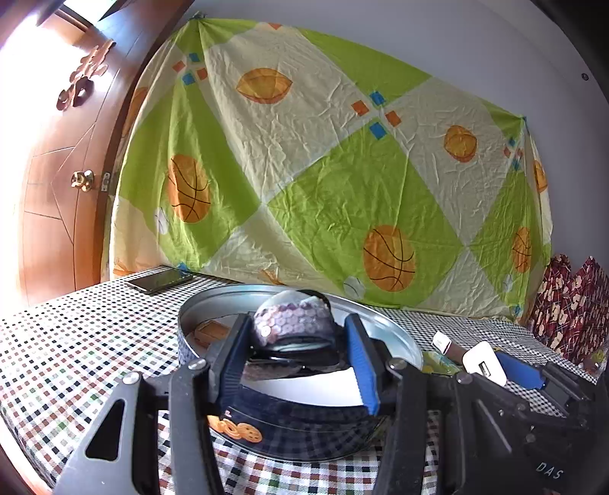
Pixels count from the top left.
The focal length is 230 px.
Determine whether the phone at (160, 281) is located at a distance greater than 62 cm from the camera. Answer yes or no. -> No
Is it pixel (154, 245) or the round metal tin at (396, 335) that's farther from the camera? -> pixel (154, 245)
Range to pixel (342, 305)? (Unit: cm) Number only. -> 35.1
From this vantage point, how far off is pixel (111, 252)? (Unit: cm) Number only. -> 47.7
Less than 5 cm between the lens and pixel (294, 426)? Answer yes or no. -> No
